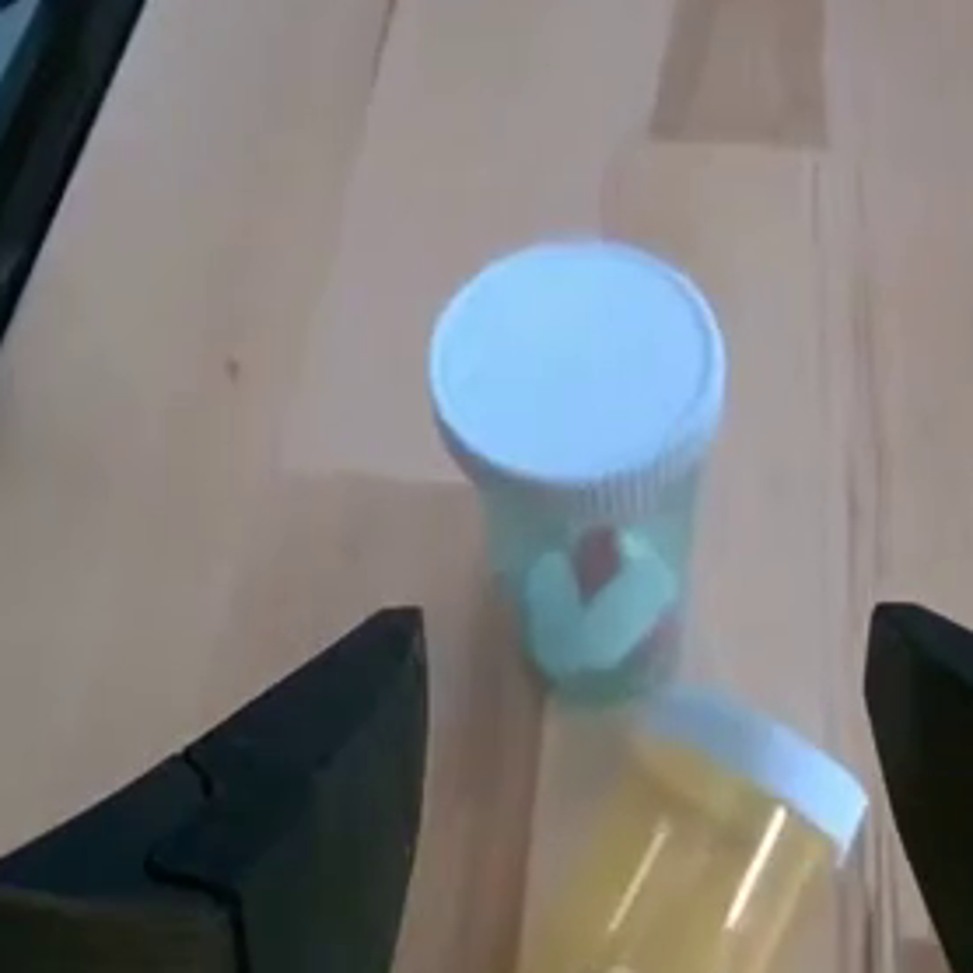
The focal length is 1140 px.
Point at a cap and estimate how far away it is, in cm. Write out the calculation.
Location: (579, 369)
Edge pixels: (437, 332), (720, 410)
Span in pixels = √((720 − 437)² + (410 − 332)²) = 294 px
True span ≈ 2.6 cm
Depth = focal length × true span / span in pixels = 1140 × 2.6 / 294 = 10.1 cm
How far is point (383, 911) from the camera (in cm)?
8.8
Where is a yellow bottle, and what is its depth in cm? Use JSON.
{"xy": [733, 810], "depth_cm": 12.1}
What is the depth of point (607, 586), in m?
0.12
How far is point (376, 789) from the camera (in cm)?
8.3
